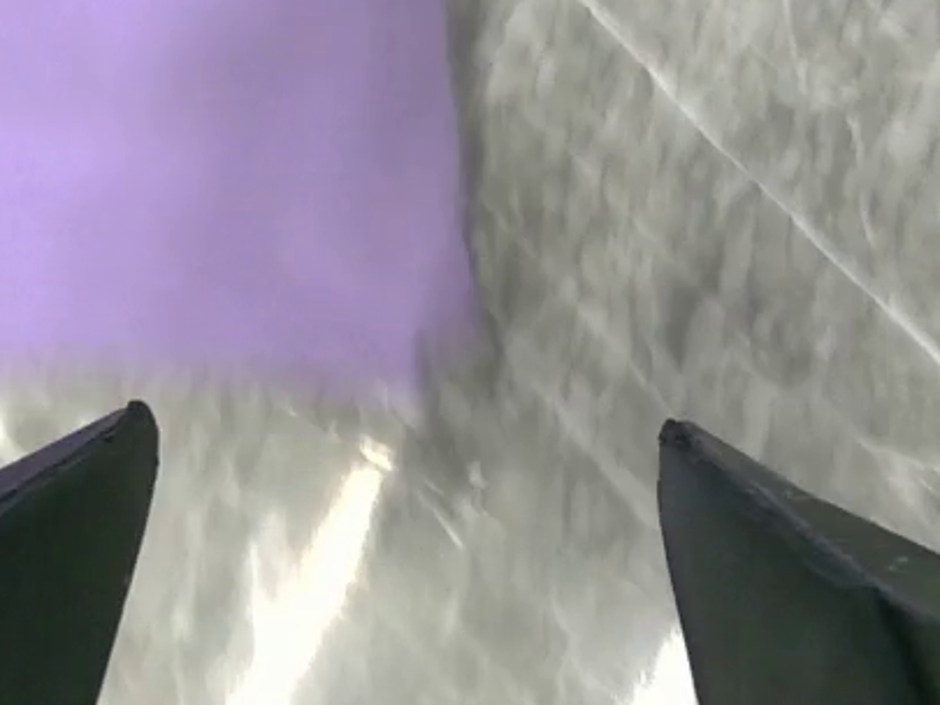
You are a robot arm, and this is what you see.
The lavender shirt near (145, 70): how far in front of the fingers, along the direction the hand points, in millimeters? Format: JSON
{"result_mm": 188}

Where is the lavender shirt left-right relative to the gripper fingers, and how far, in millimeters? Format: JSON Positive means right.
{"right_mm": -100}

